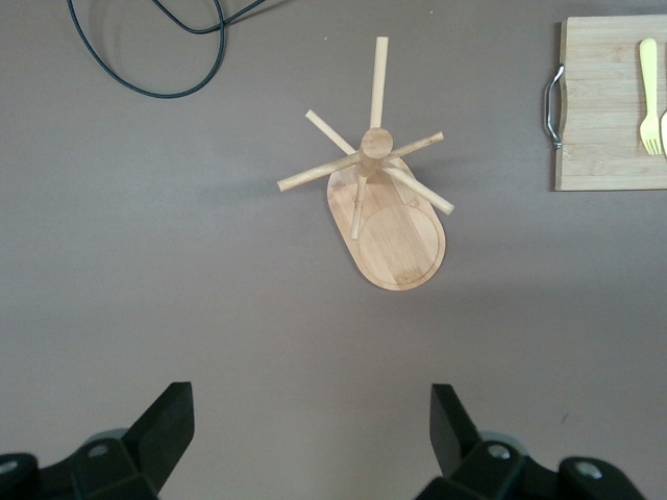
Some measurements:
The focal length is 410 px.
wooden mug rack (x, y):
(389, 203)
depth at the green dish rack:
no green dish rack in view
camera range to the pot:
not visible
distance point (355, 311) to point (383, 419):
18.0 centimetres
